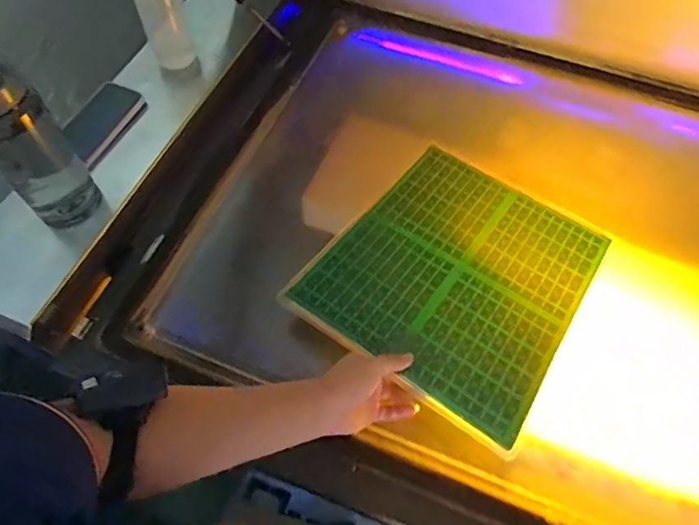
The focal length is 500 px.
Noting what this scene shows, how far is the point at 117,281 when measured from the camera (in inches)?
27.40

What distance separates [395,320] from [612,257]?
27.52 inches

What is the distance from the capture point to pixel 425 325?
62.3 centimetres

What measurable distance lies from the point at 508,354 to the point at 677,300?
0.627 meters

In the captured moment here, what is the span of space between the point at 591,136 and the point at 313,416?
853 millimetres

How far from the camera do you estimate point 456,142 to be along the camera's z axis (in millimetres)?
1072

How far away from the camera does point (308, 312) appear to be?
61.0 cm

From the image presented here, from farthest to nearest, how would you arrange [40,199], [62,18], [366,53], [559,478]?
1. [366,53]
2. [62,18]
3. [559,478]
4. [40,199]

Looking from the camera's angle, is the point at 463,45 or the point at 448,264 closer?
the point at 448,264

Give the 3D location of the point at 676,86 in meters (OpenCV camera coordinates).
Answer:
(0.611, -0.329, 0.951)

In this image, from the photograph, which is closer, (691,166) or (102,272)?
(102,272)

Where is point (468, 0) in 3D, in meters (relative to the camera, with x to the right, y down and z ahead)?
(0.222, -0.487, 0.938)

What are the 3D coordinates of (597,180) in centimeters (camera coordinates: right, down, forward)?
(52.1, -17.1, 106.5)

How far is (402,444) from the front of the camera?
613 millimetres

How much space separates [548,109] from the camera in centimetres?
104.1

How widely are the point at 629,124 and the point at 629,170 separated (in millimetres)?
91

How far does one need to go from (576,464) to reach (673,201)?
0.580 metres

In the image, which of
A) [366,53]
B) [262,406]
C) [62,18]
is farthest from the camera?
[366,53]

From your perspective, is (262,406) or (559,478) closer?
(262,406)

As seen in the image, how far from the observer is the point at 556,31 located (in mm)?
955

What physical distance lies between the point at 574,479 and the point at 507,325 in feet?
0.930

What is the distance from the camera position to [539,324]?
2.101ft

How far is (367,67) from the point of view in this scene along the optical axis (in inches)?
38.42
